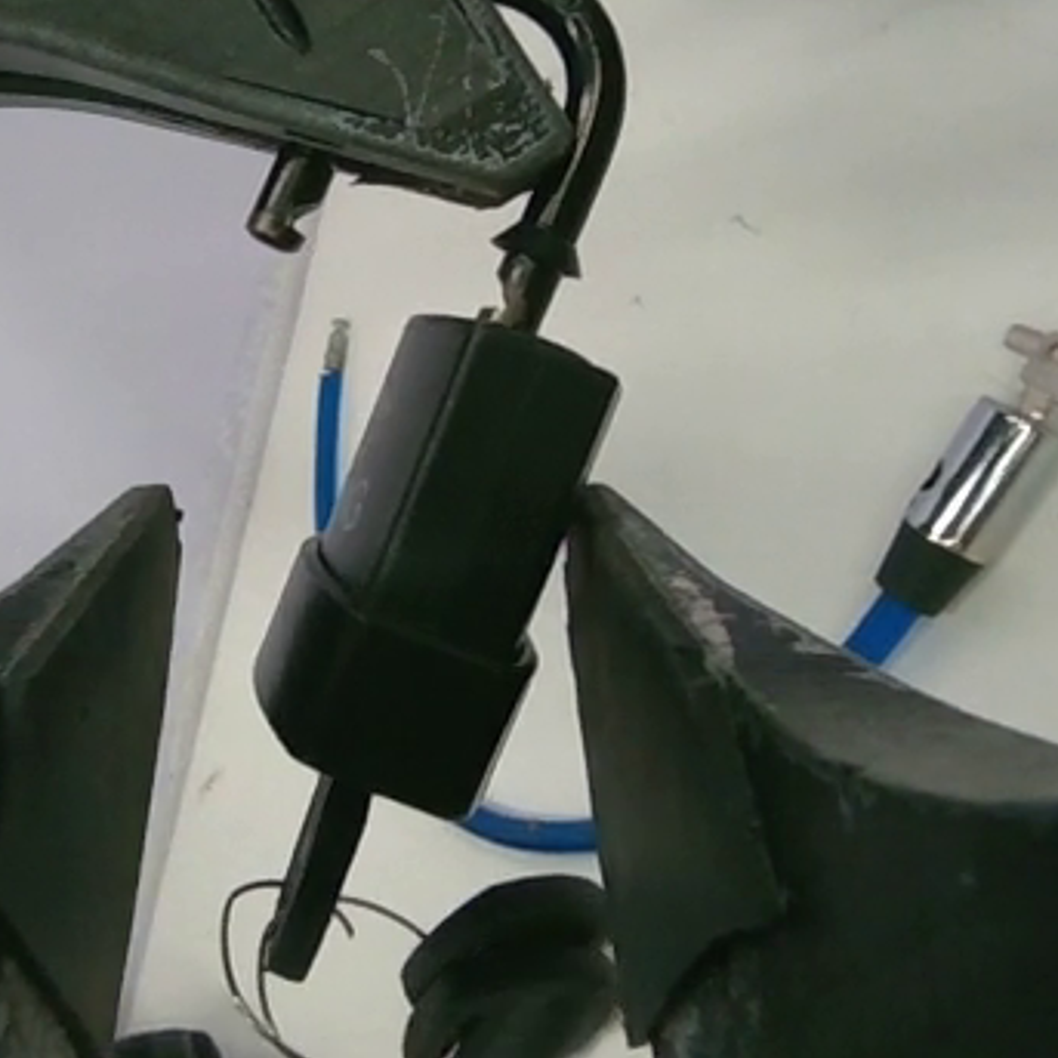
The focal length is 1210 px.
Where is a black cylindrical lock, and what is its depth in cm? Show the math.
Position in the image: (399, 661)
Endpoints: (349, 781), (528, 334)
Size in the image = √((528 − 349)² + (781 − 334)²) = 482 px
Real size ≈ 5.5 cm
Depth = focal length × real size / size in the image = 1210 × 5.5 / 482 = 13.8 cm
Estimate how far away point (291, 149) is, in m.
0.16
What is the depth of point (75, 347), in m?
0.73
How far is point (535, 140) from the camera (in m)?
0.15
